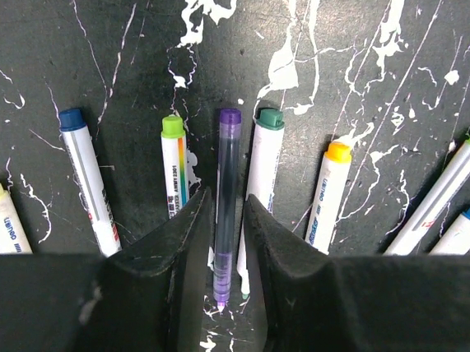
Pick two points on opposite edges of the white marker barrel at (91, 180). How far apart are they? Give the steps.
Actual size ≈ 1.0 cm
Opposite edges: (79, 185), (101, 178)
Size in the image = √((101 - 79)² + (185 - 178)²) = 23 px
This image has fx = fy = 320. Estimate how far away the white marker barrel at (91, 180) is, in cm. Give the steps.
Distance from the camera = focal length · actual size / size in the image = 320 · 1.0 / 23 = 13.9 cm
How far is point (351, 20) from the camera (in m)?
0.136
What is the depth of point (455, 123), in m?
0.157
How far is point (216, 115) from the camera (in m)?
0.148
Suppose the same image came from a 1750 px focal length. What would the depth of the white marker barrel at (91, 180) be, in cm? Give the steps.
Distance from the camera = focal length · actual size / size in the image = 1750 · 1.0 / 23 = 76.1 cm
